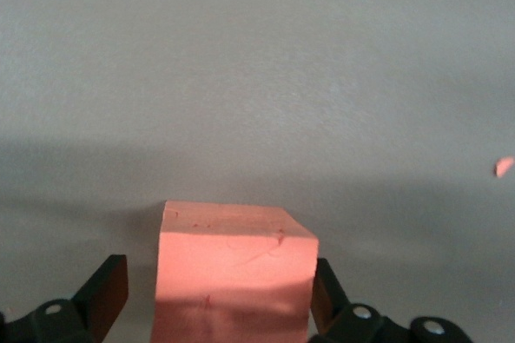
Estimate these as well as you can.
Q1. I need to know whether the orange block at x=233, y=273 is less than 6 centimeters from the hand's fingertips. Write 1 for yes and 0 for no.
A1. 1

